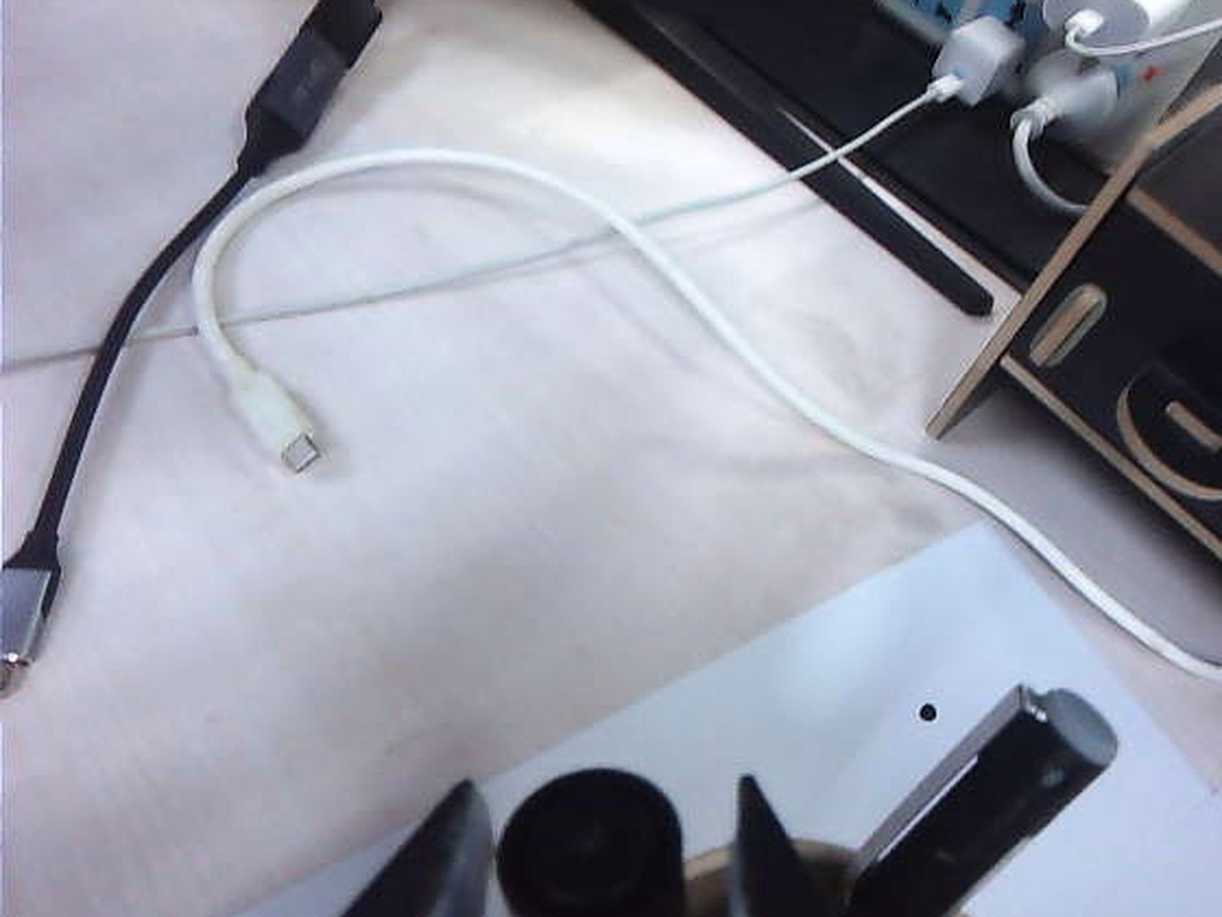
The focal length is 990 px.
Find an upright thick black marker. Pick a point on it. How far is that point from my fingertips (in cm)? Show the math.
Where the fingertips would meet: pixel (618, 791), depth ≈ 9.6 cm
Upright thick black marker: pixel (590, 846), depth ≈ 9.8 cm
Forward = object depth - fingertip depth = 9.8 - 9.6 = 0.2 cm
Right of the fingertips ≈ -0.3 cm
Down from the fingertips ≈ 0.6 cm
Straight-line distance = sqrt(forward^2 + right^2 + down^2) = sqrt(0.2^2 + (-0.3)^2 + 0.6^2) = 0.7 cm
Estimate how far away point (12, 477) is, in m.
0.24
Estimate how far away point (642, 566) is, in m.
0.27
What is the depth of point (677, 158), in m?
0.38
